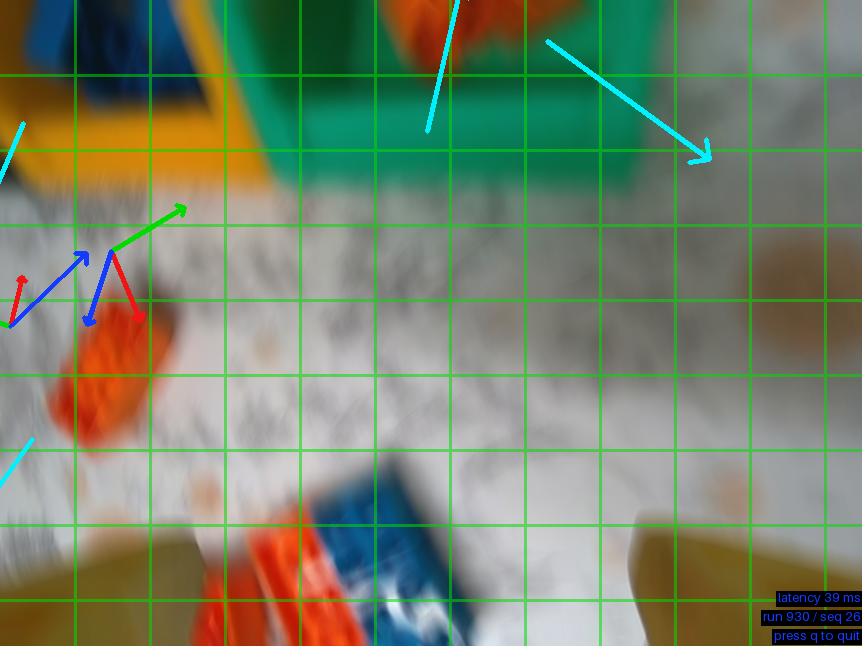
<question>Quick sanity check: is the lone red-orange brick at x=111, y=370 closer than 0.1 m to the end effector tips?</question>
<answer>no</answer>
